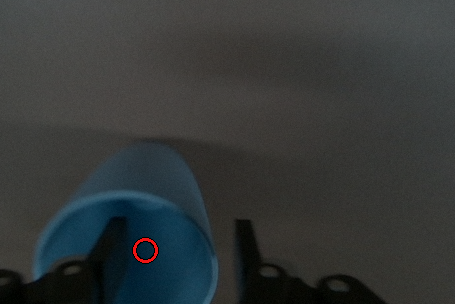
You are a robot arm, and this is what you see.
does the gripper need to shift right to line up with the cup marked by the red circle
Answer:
no
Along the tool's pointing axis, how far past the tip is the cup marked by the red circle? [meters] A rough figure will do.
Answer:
0.06 metres
